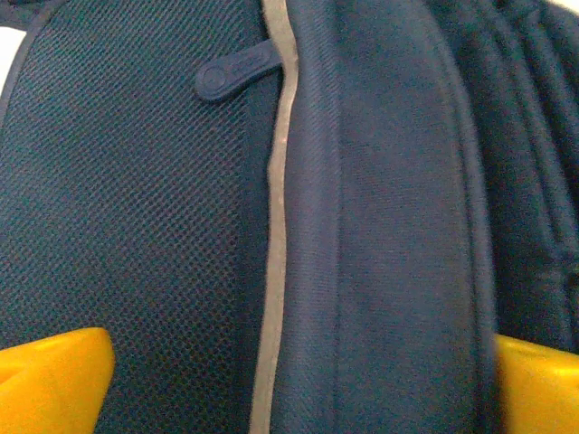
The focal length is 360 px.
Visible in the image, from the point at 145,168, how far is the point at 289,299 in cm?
6.7

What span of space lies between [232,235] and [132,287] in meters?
0.037

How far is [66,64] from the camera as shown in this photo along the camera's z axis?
0.446ft

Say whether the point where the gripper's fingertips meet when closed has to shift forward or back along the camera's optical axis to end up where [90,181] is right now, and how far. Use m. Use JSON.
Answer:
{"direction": "forward", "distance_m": 0.029}

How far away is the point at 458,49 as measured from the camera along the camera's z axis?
104 mm

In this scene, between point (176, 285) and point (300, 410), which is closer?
point (300, 410)

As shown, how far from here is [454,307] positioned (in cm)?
8.3

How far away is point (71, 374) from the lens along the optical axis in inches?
3.21

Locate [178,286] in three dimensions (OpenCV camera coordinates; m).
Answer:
(-0.031, 0.020, 0.107)

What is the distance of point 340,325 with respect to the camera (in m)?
0.088

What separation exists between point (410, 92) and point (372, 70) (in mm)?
13

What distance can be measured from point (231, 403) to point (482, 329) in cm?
6.7

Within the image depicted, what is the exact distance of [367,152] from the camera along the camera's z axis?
3.83 inches

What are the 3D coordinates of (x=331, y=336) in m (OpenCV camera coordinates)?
(0.012, 0.028, 0.085)

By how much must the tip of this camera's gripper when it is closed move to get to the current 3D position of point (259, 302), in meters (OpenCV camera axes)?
(-0.007, -0.012, 0.001)

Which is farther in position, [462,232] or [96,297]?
[96,297]

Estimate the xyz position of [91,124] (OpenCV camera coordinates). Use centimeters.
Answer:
(-6.9, -3.5, 12.8)

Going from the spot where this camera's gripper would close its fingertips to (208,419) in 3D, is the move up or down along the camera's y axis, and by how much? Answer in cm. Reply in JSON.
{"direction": "down", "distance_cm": 2.2}

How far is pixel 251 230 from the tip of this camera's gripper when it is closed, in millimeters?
34

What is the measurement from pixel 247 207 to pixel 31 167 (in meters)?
0.089

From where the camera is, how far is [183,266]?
0.352 feet

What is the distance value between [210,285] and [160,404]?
0.038 meters

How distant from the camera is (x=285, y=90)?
0.335 ft

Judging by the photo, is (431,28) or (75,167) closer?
(431,28)

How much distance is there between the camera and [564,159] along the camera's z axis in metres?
0.090
